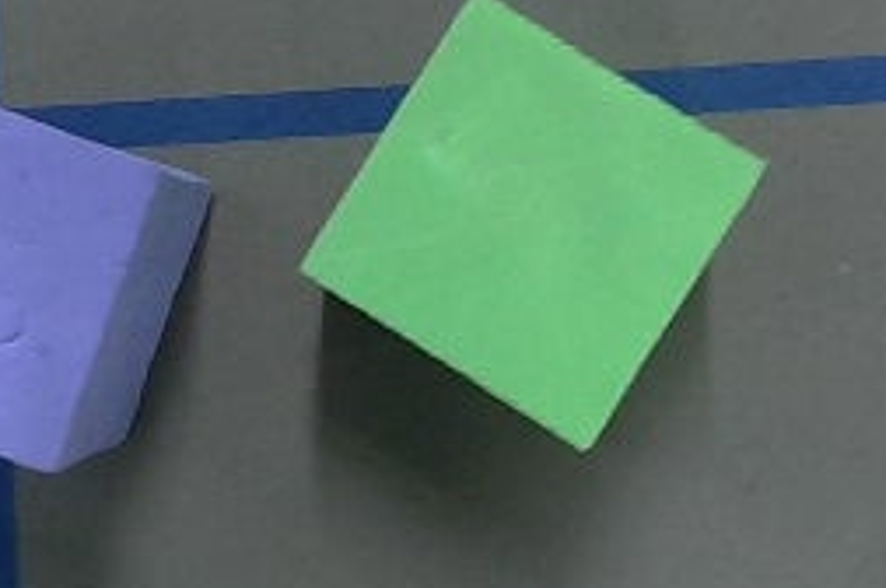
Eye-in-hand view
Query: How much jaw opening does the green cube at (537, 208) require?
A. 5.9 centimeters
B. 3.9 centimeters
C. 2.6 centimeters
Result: A. 5.9 centimeters
